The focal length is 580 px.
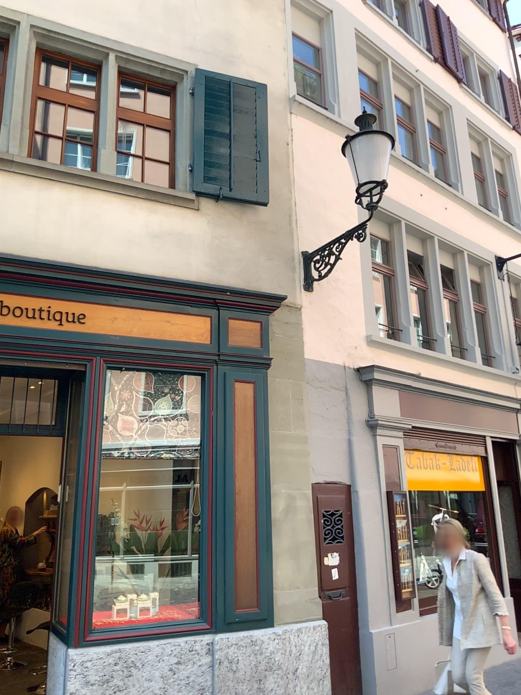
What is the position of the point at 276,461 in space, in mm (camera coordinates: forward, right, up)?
(4984, 131, -996)

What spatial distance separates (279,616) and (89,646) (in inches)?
58.1

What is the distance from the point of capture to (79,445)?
4445 millimetres

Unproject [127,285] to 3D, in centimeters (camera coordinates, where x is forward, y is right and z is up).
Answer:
(478, -110, 50)

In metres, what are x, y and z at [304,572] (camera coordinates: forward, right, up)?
(4.90, 0.36, -1.92)

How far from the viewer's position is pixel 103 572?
15.1ft

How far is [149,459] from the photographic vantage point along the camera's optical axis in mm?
4840

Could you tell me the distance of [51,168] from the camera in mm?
4848

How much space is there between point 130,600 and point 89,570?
627 millimetres

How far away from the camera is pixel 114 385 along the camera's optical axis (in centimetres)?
476

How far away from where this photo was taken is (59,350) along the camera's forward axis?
451 cm

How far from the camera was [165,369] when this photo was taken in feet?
16.1

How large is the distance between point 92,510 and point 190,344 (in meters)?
1.54

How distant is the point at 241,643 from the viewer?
4.45 metres

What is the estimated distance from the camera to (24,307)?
176 inches

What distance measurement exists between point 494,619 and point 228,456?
2369mm

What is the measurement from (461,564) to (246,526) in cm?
170
